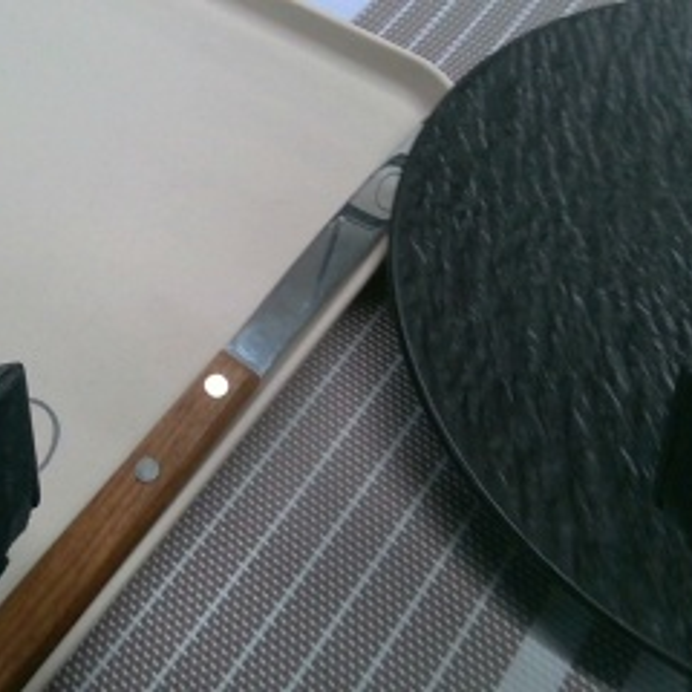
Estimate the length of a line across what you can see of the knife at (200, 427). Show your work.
Real span ≈ 1.5 cm
Opposite edges: (174, 405), (218, 442)
Span in pixels = √((218 - 174)² + (442 - 405)²) = 57 px
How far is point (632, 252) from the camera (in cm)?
17.6
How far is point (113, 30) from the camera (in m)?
0.234
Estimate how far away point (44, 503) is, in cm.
16.1
